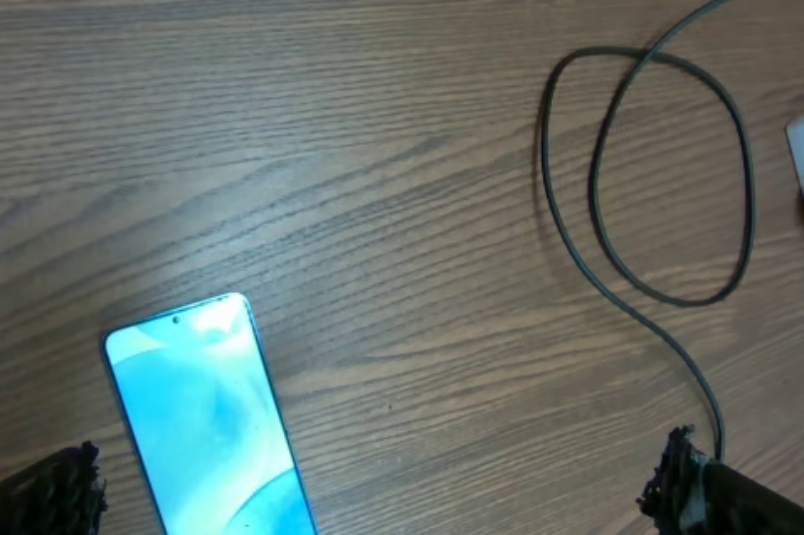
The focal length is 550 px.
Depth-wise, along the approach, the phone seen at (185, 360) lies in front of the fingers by 164 millimetres.
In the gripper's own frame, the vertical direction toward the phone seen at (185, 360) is down.
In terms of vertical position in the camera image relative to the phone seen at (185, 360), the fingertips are further down.
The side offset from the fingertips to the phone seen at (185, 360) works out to 90 millimetres left.
